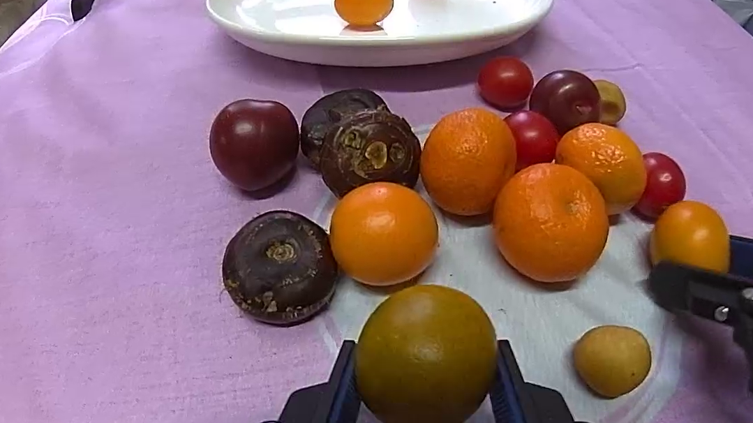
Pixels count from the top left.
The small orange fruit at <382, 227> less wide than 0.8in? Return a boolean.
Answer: false
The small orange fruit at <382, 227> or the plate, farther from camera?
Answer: the plate
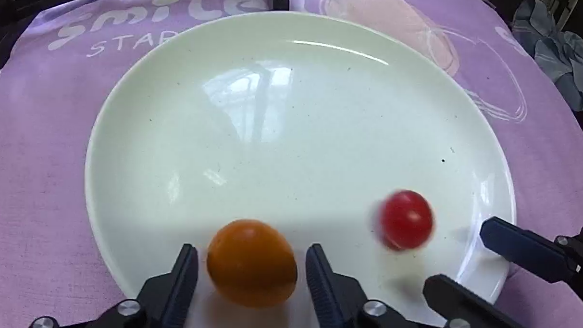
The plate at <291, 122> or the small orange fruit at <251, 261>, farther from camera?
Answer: the plate
